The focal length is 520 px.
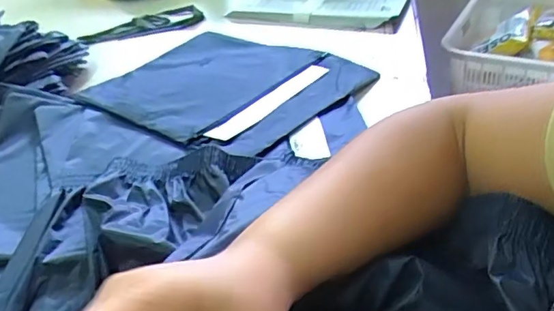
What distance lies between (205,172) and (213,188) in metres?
0.021

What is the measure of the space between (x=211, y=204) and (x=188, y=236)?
3.6cm

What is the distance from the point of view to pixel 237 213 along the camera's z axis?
0.370 meters

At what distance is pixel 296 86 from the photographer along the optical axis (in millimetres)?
734

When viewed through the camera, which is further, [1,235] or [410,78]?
[410,78]

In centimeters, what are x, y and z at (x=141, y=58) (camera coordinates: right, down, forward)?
(-27.4, -19.7, 104.6)

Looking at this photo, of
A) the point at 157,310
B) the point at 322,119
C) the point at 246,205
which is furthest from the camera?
the point at 322,119

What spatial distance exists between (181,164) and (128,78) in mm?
313

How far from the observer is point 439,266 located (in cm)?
31.3

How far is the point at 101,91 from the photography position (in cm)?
72.5

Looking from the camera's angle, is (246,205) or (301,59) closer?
(246,205)

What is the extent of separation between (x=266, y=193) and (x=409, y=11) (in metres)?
0.713

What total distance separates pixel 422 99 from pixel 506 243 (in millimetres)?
904

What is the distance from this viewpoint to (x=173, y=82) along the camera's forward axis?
0.730 m

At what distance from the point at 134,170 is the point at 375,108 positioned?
2.264 feet

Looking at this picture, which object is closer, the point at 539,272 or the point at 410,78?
the point at 539,272

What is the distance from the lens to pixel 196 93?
689mm

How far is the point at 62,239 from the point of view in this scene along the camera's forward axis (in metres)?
0.460

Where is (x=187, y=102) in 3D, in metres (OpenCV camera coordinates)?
(-0.116, -0.069, 0.674)

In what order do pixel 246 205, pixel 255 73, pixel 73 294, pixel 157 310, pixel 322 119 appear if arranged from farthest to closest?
pixel 255 73 → pixel 322 119 → pixel 73 294 → pixel 246 205 → pixel 157 310

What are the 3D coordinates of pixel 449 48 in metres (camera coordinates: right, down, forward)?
(0.726, -0.453, 2.176)

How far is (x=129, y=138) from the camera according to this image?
2.015 ft

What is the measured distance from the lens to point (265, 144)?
56.4 centimetres
